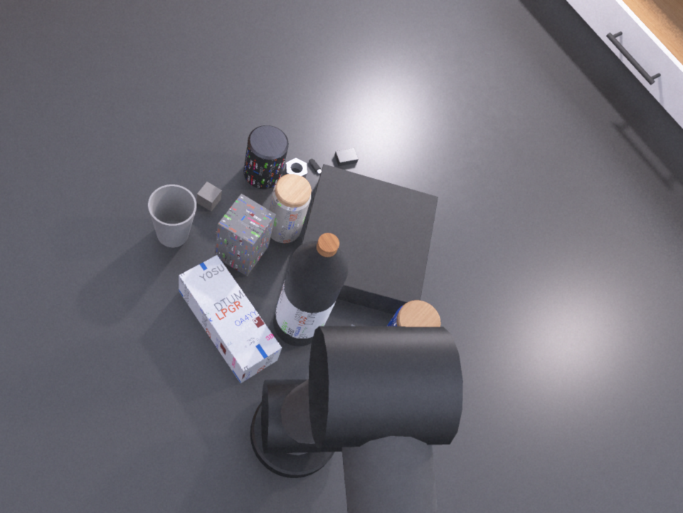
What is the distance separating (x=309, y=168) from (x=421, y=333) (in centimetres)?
84.2

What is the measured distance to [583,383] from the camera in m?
1.39

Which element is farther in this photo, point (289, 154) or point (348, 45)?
point (348, 45)

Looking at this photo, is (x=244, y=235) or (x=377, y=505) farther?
(x=244, y=235)

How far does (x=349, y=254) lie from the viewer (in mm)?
1342

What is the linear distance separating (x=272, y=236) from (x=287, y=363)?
0.24 m

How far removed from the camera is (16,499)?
1124 mm

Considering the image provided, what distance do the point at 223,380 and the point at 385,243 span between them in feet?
1.23

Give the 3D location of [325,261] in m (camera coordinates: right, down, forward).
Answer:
(-0.023, 0.008, 1.077)

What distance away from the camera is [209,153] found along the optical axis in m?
1.45

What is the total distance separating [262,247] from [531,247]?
54.4 centimetres

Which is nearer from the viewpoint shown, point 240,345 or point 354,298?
point 240,345

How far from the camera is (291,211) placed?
1286 millimetres

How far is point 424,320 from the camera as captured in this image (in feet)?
3.99

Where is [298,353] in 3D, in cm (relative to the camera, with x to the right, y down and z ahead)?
(-7.5, 16.8, 130.9)

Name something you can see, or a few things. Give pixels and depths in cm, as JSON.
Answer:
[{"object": "can", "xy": [265, 157], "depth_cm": 134.4}]

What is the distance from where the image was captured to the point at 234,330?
1.23 meters

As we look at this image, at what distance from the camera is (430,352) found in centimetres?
66.5
